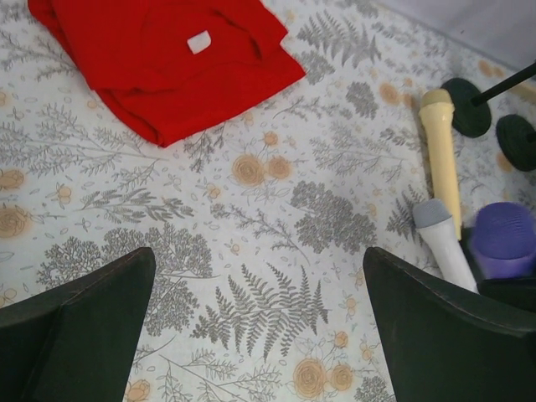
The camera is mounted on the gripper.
[request] Should the hand be moved left or right to match up with the purple microphone at (507,244)?
[reply] Right
[request] left or right of the gripper, the white microphone at (433,219)?
[reply] Right
[request] Along the direction of approach, how far does the white microphone at (433,219) lie ahead of the tips?
[reply] 205 mm
